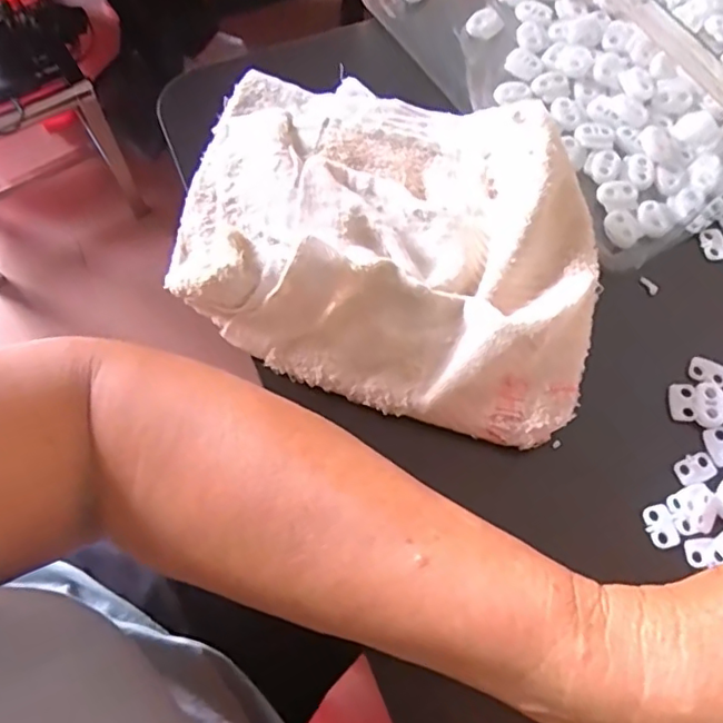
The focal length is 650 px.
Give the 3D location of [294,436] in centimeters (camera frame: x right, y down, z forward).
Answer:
(-2.5, 2.8, 24.4)

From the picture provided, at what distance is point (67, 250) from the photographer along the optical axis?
4.060ft

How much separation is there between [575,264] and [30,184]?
112.6 centimetres

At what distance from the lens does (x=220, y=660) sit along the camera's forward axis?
0.36 m

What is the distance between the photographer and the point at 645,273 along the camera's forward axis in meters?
0.34

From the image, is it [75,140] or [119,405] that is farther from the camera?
[75,140]

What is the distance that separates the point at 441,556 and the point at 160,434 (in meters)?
0.12

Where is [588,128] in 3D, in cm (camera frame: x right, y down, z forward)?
(12.9, -13.3, 36.8)

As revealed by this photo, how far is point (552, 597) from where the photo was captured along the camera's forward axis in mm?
199

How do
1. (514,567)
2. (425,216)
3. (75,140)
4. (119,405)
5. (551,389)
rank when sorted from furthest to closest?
(75,140) > (425,216) > (551,389) > (119,405) > (514,567)

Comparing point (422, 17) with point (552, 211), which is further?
point (422, 17)

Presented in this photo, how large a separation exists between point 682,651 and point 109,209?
1205 mm

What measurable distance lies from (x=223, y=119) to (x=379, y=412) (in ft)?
0.63

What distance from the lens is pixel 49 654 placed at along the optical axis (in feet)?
0.72

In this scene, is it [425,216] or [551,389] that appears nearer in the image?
[551,389]

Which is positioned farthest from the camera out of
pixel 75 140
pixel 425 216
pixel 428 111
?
pixel 75 140

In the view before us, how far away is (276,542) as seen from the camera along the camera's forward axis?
0.748 ft

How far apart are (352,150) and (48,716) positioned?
0.28 m

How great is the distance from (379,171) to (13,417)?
8.16 inches

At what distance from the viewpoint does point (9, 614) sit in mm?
213

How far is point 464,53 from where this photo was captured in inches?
14.63

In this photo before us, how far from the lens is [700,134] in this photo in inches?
14.05

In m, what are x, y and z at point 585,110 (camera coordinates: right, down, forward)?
(0.130, -0.145, 0.374)
